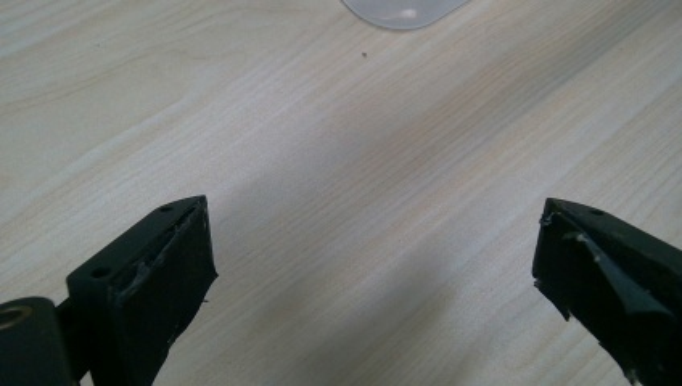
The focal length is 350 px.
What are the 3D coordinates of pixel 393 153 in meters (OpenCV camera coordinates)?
(0.022, -0.017, 0.146)

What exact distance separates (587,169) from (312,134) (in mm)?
118

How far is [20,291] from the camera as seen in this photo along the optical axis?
0.123 meters

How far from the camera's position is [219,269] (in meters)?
0.128

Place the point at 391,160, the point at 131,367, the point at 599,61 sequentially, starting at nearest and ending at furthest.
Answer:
the point at 131,367
the point at 391,160
the point at 599,61

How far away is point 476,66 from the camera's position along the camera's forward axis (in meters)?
0.161

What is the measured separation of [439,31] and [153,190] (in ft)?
0.478

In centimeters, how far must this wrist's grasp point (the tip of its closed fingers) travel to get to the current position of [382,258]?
2.7

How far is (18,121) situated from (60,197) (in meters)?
0.040

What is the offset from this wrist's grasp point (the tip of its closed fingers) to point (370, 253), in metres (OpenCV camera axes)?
(0.002, 0.015, 0.020)

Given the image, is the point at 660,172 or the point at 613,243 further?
the point at 660,172

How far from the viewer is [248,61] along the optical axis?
15.5 centimetres

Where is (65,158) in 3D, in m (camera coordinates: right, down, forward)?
(-0.110, -0.014, 0.138)

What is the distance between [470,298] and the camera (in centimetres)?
13.0

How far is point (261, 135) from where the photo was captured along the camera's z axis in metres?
0.145

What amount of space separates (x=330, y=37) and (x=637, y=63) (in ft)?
0.483

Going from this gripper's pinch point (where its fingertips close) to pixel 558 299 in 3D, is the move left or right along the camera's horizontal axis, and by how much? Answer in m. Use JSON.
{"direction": "right", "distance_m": 0.043}

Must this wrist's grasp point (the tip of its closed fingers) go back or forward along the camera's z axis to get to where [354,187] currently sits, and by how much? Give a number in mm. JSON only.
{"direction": "forward", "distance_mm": 27}

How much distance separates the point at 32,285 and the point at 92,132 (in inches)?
2.41

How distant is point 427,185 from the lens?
0.142 meters

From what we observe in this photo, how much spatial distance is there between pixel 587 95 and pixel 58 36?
0.790ft

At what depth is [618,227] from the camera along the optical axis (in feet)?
0.236

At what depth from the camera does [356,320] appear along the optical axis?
12.6 centimetres

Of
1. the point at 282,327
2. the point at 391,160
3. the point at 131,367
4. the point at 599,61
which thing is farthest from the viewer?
the point at 599,61

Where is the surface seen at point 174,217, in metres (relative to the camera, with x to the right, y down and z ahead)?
(-0.038, 0.006, 0.078)

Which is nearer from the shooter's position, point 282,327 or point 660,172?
point 282,327

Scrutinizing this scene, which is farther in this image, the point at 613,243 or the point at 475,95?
the point at 475,95
